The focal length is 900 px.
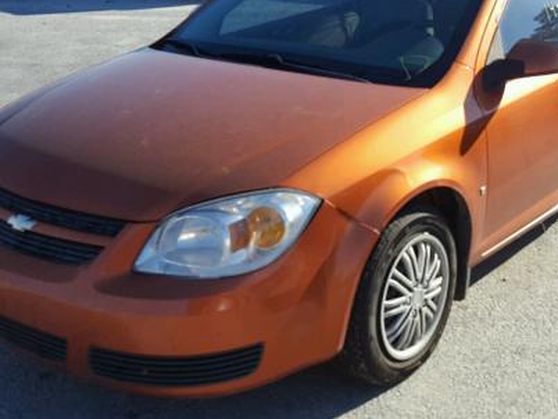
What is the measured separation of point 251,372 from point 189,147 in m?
0.80

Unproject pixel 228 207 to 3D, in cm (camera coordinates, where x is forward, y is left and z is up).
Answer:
(283, 16, 1)

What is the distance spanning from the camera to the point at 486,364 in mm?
3517

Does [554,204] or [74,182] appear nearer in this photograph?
[74,182]

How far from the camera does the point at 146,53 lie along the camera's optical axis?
13.7ft

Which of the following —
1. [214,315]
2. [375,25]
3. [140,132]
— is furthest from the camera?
[375,25]

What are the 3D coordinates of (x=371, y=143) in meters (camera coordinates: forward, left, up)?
(3.10, -0.32, 0.23)

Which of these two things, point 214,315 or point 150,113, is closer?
point 214,315

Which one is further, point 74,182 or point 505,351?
point 505,351

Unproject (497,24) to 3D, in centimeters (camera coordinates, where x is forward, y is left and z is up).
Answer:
(371, -92, 78)

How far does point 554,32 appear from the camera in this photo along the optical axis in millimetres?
4083

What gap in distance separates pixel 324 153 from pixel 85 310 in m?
0.91

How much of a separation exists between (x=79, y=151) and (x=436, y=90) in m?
1.35

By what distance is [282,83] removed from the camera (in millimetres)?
3568

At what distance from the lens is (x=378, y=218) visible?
3012mm

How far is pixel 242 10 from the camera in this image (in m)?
4.37

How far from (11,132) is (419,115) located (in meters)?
1.53

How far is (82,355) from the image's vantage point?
287 cm

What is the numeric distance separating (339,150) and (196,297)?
708 millimetres

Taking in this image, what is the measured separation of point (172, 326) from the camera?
2.74 metres

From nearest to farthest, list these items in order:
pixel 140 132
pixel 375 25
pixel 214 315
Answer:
pixel 214 315
pixel 140 132
pixel 375 25

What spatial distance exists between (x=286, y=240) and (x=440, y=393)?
0.96 metres

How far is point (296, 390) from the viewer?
132 inches
